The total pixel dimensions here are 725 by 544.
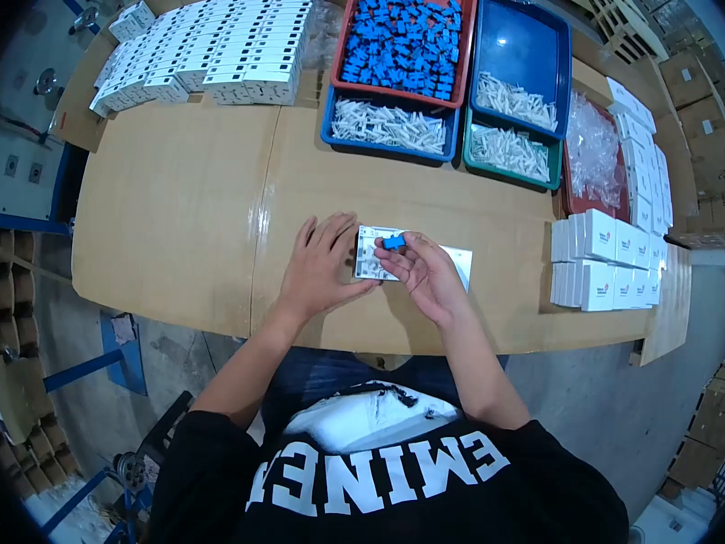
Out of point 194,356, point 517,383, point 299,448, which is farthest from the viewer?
point 517,383

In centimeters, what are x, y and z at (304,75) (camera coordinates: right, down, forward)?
(-12.6, -40.1, 45.9)

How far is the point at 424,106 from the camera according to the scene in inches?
17.46

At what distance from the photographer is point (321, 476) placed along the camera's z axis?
24.5 centimetres

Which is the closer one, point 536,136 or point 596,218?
point 596,218

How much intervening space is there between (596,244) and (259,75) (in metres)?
0.671

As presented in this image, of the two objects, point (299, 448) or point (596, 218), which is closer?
point (299, 448)

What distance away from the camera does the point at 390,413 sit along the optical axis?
359 millimetres

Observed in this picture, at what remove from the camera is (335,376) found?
0.443 metres

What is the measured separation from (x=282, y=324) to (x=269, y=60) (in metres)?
0.454

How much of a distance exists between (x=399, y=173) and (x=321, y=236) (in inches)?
7.21

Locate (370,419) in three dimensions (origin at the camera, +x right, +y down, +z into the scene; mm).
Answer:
(9, 200, 340)

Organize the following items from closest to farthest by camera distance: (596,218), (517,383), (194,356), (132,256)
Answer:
(596,218) < (132,256) < (194,356) < (517,383)

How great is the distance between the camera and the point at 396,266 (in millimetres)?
394

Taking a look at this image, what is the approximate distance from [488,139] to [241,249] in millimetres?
513

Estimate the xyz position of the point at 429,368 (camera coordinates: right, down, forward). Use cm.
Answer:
(12.6, 18.4, 49.7)

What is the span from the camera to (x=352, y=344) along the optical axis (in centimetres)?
47.6

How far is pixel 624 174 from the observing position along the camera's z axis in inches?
17.89

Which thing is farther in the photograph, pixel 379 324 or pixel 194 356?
pixel 194 356

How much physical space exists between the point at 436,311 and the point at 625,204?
63.4 cm

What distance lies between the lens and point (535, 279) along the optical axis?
1.625 feet

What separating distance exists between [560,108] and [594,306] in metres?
0.420

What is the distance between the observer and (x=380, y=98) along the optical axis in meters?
0.441
